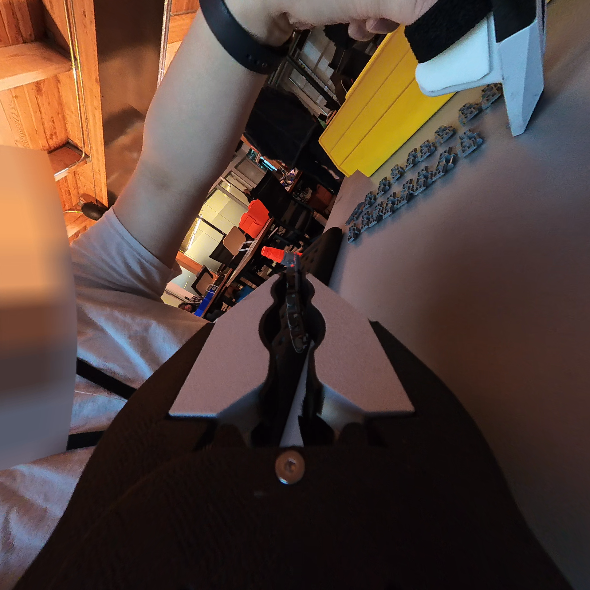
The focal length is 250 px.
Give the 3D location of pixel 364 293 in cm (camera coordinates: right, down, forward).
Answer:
(6.2, -0.1, 22.2)

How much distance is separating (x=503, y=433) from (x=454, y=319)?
0.187 feet

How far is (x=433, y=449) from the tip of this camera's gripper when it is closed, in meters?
0.11

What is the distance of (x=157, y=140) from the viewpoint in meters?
0.25

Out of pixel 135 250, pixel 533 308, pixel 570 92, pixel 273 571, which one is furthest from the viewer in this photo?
pixel 135 250

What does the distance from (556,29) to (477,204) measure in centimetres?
18.5

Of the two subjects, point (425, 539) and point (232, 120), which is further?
point (232, 120)

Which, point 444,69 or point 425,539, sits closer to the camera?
point 425,539

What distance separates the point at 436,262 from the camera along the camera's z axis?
0.548 feet

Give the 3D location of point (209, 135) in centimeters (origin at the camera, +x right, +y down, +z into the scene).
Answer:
(-8.4, -15.7, 24.4)

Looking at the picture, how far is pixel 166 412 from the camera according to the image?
0.06 m

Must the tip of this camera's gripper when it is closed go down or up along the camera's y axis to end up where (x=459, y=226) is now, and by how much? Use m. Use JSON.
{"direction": "up", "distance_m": 0.033}

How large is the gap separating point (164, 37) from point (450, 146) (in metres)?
3.85

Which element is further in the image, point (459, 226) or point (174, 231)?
point (174, 231)

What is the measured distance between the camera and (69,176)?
12.600ft

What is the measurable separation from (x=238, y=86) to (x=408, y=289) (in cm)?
22.0

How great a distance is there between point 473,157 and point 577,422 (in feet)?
0.66

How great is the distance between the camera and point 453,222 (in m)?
0.18

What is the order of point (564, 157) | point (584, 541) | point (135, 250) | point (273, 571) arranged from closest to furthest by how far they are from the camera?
1. point (273, 571)
2. point (584, 541)
3. point (564, 157)
4. point (135, 250)

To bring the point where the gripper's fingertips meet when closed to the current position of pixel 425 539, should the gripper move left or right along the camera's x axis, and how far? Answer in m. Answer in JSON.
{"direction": "right", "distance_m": 0.023}

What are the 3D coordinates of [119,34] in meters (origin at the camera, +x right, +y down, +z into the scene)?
(-1.781, -2.641, 2.510)

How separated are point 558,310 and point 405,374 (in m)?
0.07

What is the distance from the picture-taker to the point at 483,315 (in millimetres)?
120

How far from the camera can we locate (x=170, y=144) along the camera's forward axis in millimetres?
253

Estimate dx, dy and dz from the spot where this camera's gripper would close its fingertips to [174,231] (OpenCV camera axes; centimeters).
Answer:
(-17.3, -7.9, 20.4)

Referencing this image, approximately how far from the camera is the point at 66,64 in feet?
8.31

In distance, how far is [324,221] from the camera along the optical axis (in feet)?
10.84
